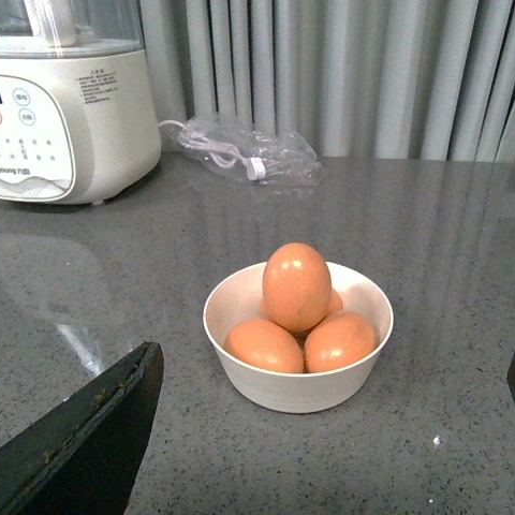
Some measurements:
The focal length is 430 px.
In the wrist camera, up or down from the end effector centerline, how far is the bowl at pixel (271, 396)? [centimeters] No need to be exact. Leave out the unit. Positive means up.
-12
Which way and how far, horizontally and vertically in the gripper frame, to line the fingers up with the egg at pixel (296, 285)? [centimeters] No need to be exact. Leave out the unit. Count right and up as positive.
-1, -7
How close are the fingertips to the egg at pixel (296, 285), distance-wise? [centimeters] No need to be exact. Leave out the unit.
15
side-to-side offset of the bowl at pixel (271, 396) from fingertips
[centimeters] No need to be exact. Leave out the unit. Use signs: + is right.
-2
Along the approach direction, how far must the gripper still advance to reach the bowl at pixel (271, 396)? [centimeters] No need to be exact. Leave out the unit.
10
